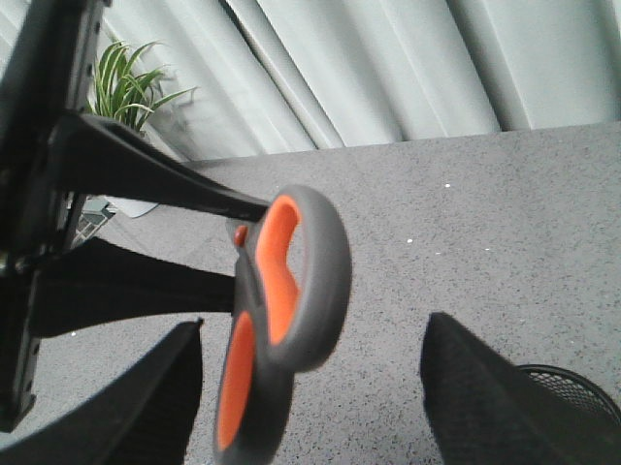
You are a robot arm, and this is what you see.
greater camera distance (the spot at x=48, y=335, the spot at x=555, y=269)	The spot at x=555, y=269.
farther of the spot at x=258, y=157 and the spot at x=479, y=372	The spot at x=258, y=157.
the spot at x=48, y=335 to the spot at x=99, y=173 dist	56mm.
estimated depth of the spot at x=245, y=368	141mm.
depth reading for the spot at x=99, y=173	151mm.
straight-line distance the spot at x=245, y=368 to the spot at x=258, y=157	862mm.
